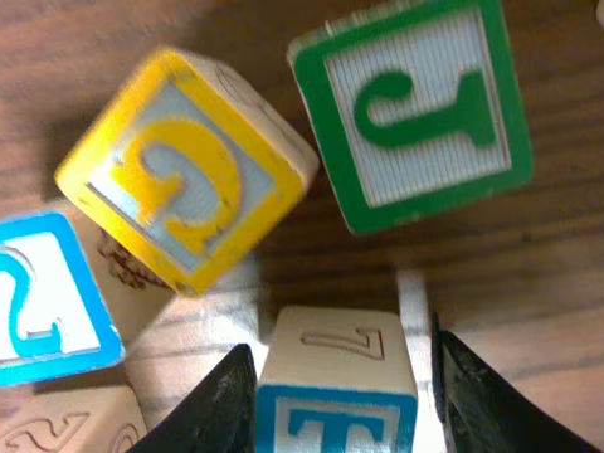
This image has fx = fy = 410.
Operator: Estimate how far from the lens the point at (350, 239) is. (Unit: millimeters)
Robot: 98
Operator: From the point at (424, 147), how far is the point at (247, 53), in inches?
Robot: 1.9
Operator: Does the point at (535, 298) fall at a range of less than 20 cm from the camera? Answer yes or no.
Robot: Yes.
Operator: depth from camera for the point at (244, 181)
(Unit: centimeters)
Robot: 6.5
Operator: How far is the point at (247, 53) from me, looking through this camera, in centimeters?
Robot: 8.9
